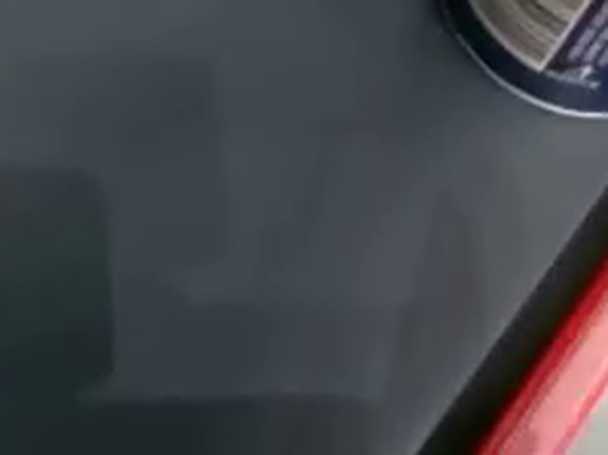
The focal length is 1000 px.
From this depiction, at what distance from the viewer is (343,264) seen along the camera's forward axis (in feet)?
0.672

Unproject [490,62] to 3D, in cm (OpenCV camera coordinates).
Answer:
(4.2, -3.7, 22.4)

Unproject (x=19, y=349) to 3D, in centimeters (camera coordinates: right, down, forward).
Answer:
(-5.4, 2.3, 19.2)

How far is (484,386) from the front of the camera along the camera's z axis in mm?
202

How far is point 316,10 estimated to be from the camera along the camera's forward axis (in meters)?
0.227

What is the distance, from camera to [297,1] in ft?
0.745

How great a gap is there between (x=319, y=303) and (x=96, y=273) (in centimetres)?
4.4

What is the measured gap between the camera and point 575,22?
0.649ft

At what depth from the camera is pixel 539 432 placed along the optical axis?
0.215 metres

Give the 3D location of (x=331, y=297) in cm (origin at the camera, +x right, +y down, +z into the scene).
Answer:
(0.6, 1.4, 20.2)

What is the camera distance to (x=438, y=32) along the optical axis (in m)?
0.228

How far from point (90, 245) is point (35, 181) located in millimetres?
18

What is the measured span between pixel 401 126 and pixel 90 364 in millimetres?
82

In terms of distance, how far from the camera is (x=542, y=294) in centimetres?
20.9

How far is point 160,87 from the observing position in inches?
8.49
